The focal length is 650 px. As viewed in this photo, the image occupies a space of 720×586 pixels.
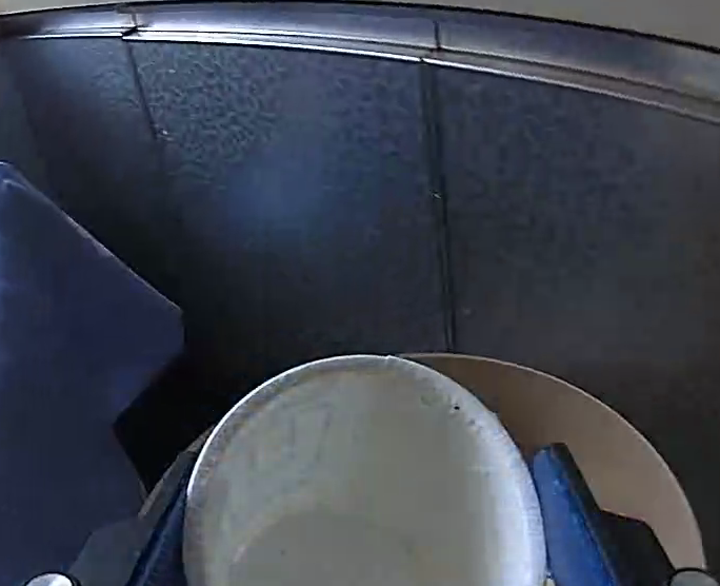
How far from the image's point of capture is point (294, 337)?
69.6cm

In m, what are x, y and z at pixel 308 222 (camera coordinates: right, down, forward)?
(-0.045, -0.061, 0.565)

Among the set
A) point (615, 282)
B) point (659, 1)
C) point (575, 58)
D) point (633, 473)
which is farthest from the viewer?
point (615, 282)

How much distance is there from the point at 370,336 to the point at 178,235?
292 mm

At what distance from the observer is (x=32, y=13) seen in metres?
0.701

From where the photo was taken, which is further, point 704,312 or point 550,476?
point 704,312

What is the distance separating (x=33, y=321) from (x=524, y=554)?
0.332m

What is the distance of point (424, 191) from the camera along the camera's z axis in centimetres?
45.2

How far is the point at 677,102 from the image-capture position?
294mm

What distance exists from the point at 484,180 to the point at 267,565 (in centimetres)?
34.1

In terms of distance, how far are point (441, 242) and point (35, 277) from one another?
0.287 meters

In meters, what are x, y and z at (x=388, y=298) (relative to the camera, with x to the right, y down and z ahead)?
(0.024, 0.005, 0.546)

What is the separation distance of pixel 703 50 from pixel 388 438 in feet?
0.860

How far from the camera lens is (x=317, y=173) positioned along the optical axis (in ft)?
1.704

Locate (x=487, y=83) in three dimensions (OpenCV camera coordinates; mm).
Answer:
(76, -125, 367)

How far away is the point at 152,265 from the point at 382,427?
780mm

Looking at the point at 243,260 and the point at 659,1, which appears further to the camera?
the point at 243,260

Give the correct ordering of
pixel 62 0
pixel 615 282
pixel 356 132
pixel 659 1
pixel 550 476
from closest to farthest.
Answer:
pixel 550 476
pixel 659 1
pixel 615 282
pixel 356 132
pixel 62 0

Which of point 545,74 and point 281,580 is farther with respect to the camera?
point 545,74

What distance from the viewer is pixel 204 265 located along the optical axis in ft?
2.440

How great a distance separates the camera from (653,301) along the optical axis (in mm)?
370

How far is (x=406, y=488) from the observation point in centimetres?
11.7

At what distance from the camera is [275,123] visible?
520mm
